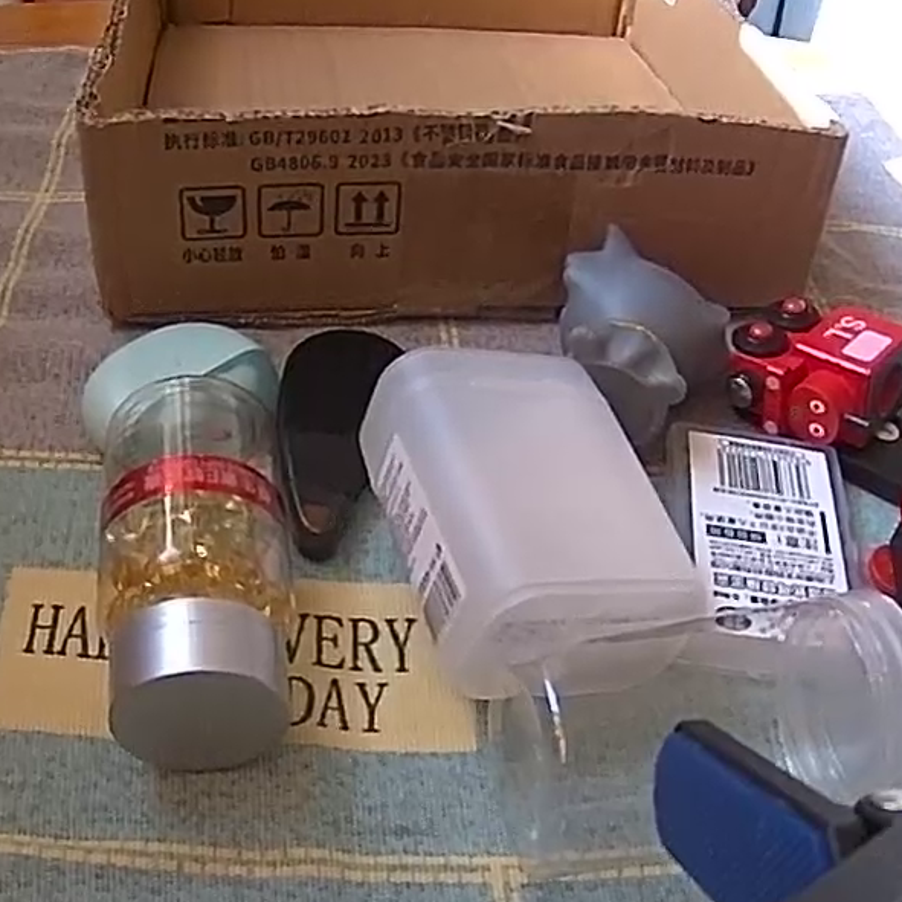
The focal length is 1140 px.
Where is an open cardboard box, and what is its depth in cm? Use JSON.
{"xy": [452, 197], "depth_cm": 35.2}
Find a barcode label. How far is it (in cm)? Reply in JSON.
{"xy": [765, 512], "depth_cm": 30.7}
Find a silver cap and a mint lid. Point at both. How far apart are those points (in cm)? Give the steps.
Silver cap: at (200, 682), depth ≈ 23.5 cm
Mint lid: at (183, 359), depth ≈ 33.6 cm
Gap across the image ≈ 7.7 cm
Depth gap = 33.6 - 23.5 = 10.1 cm
Distance = √(gap across the image² + depth gap²) = √(7.7² + 10.1²) = 12.7 cm
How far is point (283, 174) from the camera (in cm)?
34.3
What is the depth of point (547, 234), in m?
0.362
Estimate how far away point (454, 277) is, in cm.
37.3
